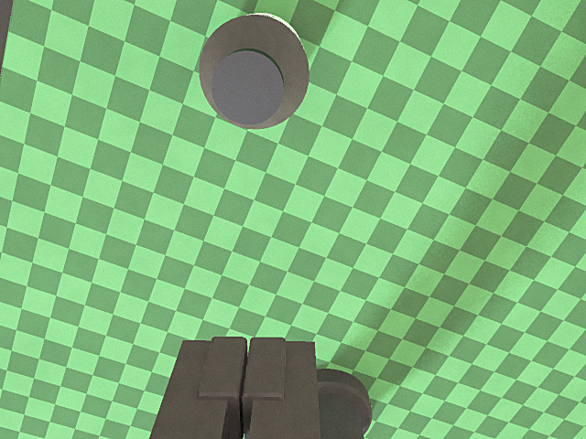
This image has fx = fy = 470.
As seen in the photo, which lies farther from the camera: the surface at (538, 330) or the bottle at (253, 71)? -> the surface at (538, 330)
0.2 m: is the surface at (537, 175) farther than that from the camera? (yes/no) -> yes
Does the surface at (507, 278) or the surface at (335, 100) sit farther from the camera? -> the surface at (507, 278)
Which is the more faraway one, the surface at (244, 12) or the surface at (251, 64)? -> the surface at (244, 12)
